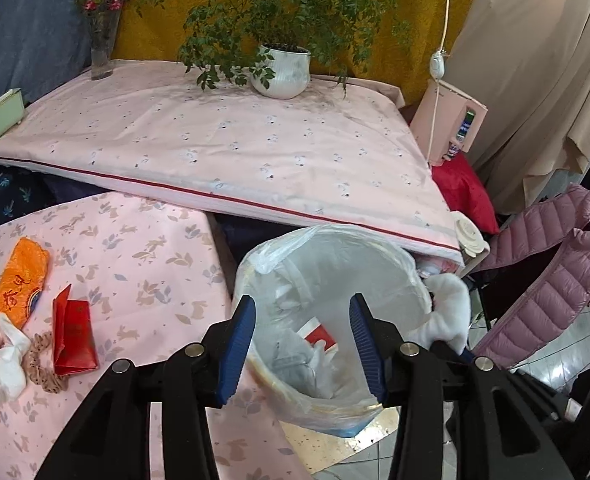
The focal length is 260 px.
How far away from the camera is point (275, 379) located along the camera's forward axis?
0.741ft

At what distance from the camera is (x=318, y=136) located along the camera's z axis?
1.683 feet

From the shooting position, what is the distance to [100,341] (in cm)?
21.5

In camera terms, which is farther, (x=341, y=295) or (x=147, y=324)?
(x=341, y=295)

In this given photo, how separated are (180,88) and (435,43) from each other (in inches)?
30.96

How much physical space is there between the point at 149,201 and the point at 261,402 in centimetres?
32.5

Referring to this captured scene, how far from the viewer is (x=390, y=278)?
36.9 cm

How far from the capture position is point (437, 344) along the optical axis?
0.151 meters

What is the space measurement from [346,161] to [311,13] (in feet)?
1.205

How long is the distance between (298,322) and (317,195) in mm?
254

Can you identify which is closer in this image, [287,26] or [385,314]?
[385,314]

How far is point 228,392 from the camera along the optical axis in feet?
0.246

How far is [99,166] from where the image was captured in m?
0.336

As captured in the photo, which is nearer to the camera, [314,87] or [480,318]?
[314,87]

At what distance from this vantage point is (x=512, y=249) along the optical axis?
0.590 metres

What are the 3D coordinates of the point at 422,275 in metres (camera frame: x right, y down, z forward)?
(0.223, 0.063, 0.414)

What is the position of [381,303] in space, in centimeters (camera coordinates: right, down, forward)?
(13.9, 10.3, 39.4)

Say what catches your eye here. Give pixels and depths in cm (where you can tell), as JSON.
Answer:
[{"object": "crumpled orange wrapper", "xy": [21, 275]}, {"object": "round bin", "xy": [322, 330], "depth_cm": 48.7}, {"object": "beige ruffled ring", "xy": [40, 363]}, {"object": "white ribbed pot", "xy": [281, 71], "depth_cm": 54.0}, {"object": "low table", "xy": [140, 262], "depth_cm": 29.1}, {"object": "folded red envelope", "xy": [74, 333]}]
